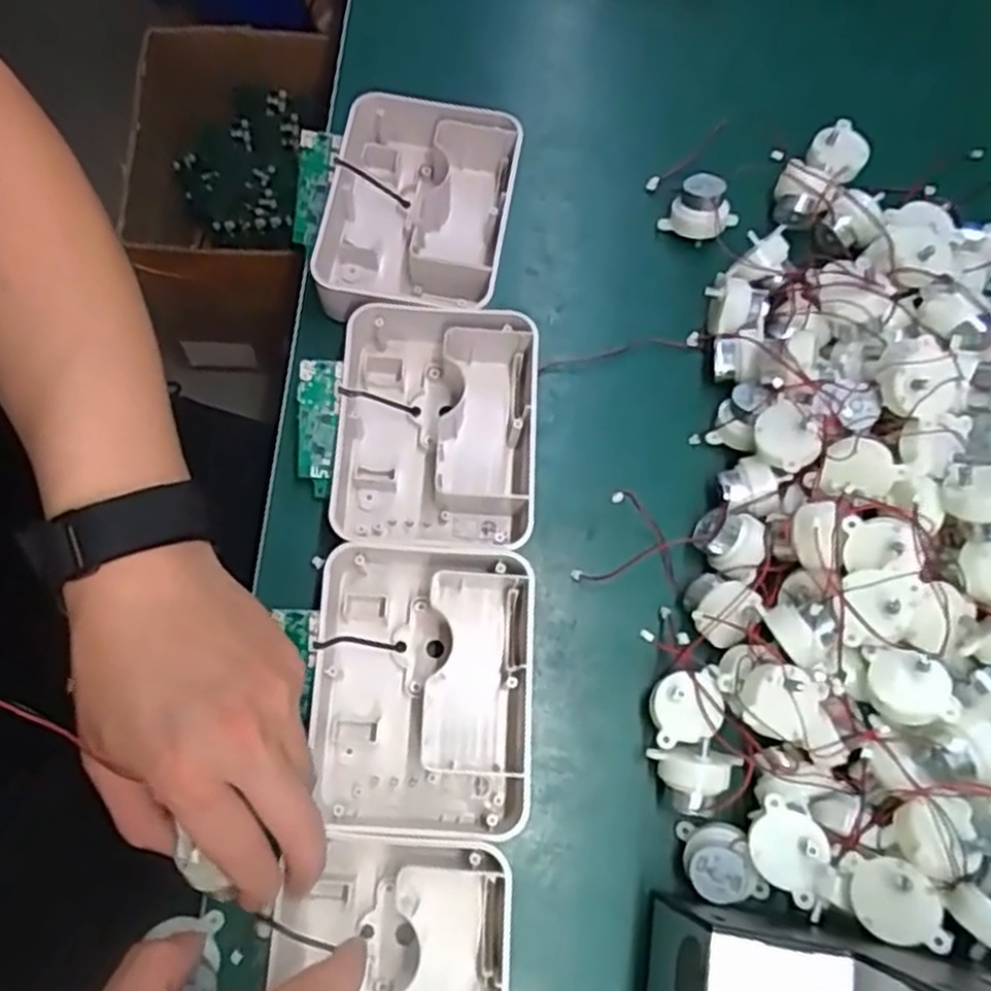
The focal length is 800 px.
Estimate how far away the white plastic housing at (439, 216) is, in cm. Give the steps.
Endpoints: (388, 93), (343, 321)
Real span ≈ 13.2 cm
Span in the image = √((388 − 343)² + (321 − 93)²) = 232 px
Distance from the camera = focal length × real span / span in the image = 800 × 13.2 / 232 = 45.5 cm
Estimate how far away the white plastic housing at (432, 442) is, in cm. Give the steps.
Endpoints: (432, 307), (432, 545)
Real span ≈ 12.4 cm
Span in the image = 545 − 307 = 238 px
Distance from the camera = focal length × real span / span in the image = 800 × 12.4 / 238 = 41.7 cm
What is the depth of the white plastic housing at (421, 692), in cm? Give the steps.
Endpoints: (421, 548), (421, 833)
Real span ≈ 13.6 cm
Span in the image = 833 − 548 = 285 px
Distance from the camera = focal length × real span / span in the image = 800 × 13.6 / 285 = 38.2 cm
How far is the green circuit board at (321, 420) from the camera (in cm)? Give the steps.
Endpoints: (325, 359), (316, 498)
Real span ≈ 7.2 cm
Span in the image = √((325 − 316)² + (498 − 359)²) = 139 px
Distance from the camera = focal length × real span / span in the image = 800 × 7.2 / 139 = 41.4 cm
